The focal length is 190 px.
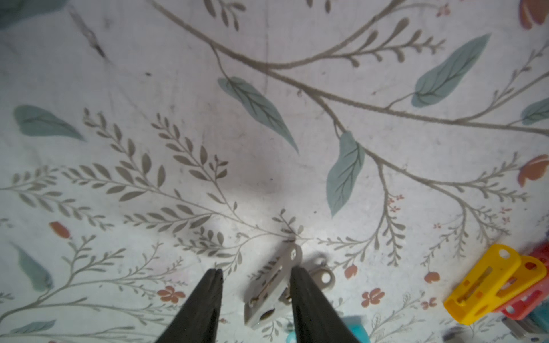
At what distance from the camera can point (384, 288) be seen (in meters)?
0.13

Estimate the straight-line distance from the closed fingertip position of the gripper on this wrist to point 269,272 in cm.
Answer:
1.6

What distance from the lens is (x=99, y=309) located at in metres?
0.11

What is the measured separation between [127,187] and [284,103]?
7.6 cm

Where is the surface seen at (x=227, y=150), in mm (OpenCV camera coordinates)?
(-15, -8, 83)

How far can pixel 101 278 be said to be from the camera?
0.10m

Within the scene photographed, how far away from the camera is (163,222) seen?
9.4 cm

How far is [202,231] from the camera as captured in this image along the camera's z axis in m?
0.10

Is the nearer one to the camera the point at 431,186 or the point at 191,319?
the point at 191,319

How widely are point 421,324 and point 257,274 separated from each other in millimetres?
143

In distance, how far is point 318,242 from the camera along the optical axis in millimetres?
108

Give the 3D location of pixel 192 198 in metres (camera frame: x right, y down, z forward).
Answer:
(-0.032, 0.012, 0.091)

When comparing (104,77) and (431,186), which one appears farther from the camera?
(431,186)

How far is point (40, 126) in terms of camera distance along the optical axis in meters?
0.07

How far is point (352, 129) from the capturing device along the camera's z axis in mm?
85

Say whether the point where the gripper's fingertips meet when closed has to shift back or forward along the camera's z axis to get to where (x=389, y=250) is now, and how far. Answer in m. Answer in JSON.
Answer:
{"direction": "forward", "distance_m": 0.019}

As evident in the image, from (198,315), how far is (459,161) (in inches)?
5.24

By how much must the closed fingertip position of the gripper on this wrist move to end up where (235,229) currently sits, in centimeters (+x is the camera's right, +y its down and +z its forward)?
(-1.3, -2.2, 0.4)

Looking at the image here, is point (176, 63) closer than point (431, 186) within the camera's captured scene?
Yes

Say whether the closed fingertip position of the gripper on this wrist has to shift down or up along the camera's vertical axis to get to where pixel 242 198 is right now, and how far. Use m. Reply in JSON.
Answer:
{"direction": "up", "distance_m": 0.038}

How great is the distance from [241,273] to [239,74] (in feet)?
0.32

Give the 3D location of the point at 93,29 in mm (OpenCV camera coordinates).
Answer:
(-55, -43, 63)

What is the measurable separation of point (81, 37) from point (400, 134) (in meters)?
0.13

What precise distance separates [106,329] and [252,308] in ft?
0.31

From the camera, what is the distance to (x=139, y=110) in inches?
2.90
